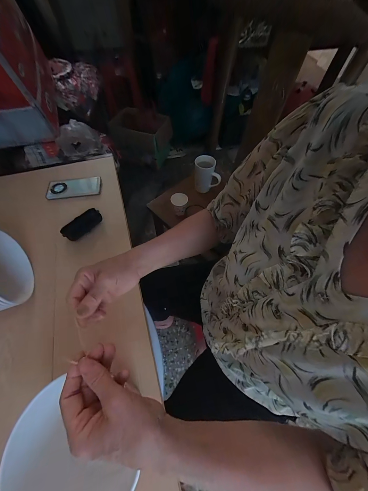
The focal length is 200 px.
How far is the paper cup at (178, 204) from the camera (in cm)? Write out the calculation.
Edges: (179, 192), (179, 216)
Physical size: about 9.9 cm
Apparent size = 216 - 192 = 24 px
Distance from the camera = focal length * physical size / apparent size = 200 * 9.9 / 24 = 82.5 cm
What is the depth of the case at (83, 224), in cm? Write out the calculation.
Edges: (63, 236), (99, 212)
Physical size: about 12.5 cm
Apparent size = sqrt((99 - 63)^2 + (236 - 212)^2) = 43 px
Distance from the camera = focal length * physical size / apparent size = 200 * 12.5 / 43 = 58.1 cm
